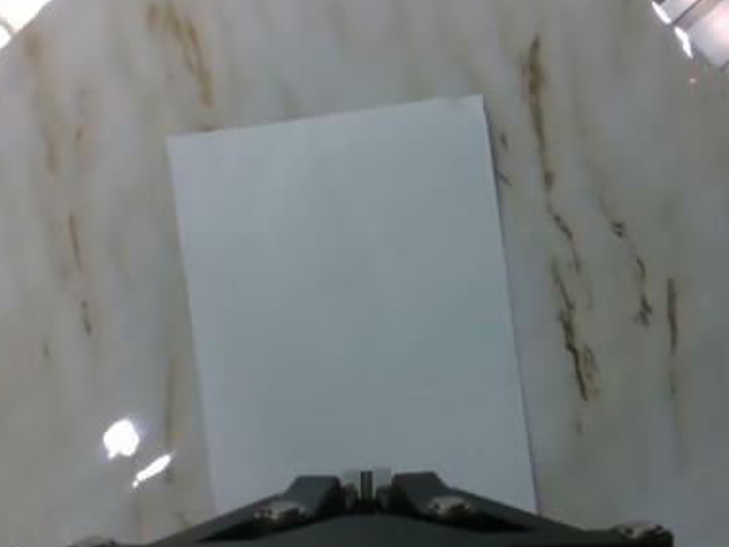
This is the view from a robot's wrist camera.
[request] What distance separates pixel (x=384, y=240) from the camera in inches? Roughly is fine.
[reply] about 22 inches
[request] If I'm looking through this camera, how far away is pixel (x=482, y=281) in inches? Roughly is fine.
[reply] about 22 inches
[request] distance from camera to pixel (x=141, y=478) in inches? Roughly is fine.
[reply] about 23 inches
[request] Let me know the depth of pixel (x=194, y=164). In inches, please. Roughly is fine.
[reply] about 22 inches
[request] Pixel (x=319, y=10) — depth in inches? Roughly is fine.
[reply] about 22 inches
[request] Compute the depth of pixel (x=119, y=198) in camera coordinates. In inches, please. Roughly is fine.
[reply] about 23 inches
